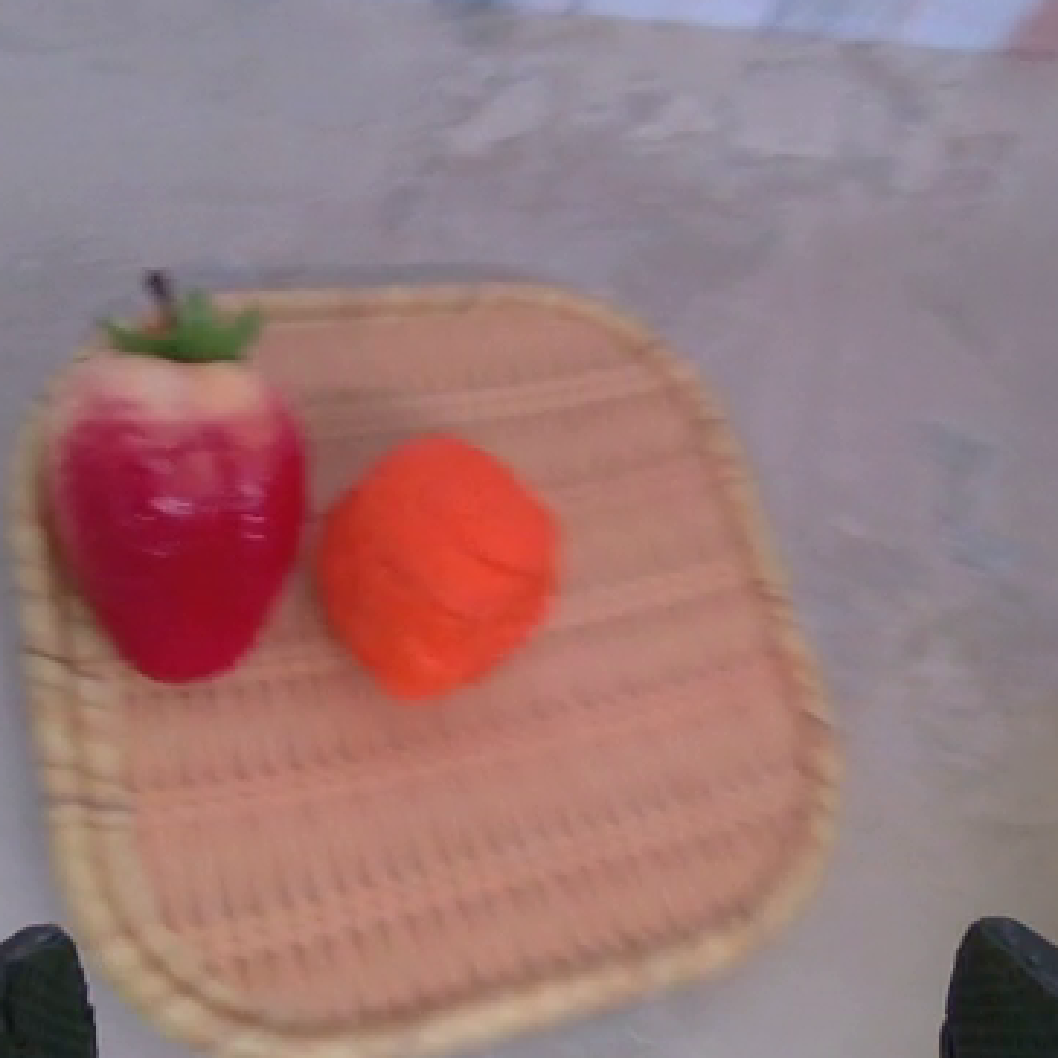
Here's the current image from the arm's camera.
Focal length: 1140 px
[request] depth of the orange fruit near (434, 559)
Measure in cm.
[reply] 25.1
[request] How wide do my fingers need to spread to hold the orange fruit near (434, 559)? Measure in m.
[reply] 0.058
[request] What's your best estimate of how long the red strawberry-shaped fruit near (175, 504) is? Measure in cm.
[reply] 8.1
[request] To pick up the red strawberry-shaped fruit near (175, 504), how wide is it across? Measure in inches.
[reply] 2.2
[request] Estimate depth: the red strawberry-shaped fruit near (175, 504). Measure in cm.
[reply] 24.0
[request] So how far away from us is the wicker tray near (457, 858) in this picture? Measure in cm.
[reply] 27.5
